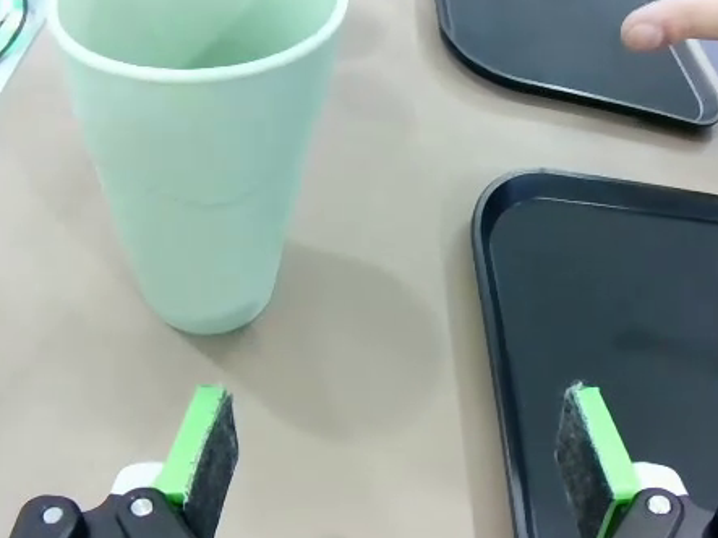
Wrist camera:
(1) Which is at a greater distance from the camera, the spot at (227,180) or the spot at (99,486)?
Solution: The spot at (99,486)
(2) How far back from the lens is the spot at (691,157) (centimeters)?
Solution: 40.1 cm
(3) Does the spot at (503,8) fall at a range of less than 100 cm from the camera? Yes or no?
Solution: Yes
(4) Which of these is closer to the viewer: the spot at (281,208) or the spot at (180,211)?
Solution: The spot at (180,211)
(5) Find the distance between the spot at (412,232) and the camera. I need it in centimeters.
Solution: 31.6 cm
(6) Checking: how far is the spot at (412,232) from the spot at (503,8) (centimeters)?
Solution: 26.5 cm
